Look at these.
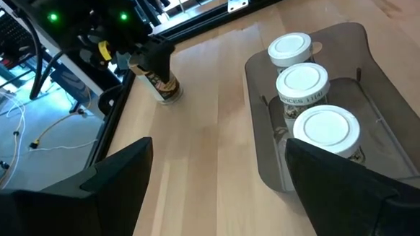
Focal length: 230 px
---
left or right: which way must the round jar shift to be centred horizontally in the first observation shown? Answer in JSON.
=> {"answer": "left"}
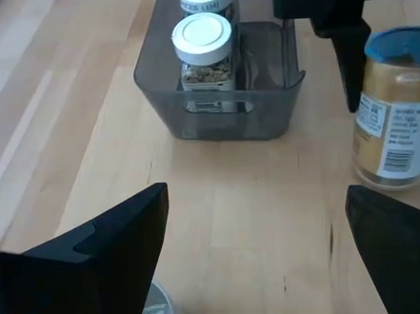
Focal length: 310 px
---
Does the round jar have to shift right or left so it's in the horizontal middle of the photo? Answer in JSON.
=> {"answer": "left"}
